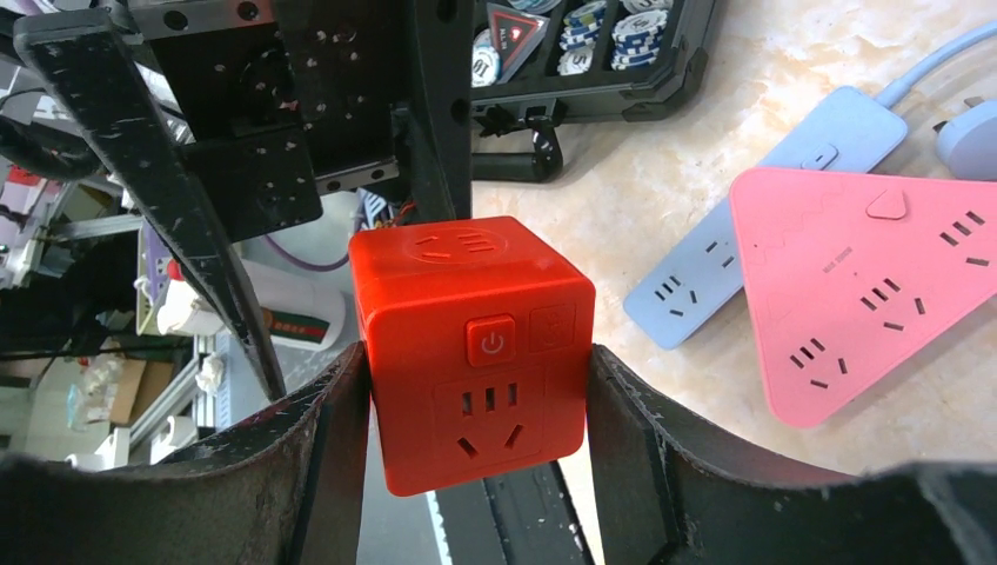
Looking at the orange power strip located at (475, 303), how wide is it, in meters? 0.056
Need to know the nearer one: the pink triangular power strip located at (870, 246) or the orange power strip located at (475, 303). orange power strip
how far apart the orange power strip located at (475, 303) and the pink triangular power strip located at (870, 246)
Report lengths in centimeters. 21.8
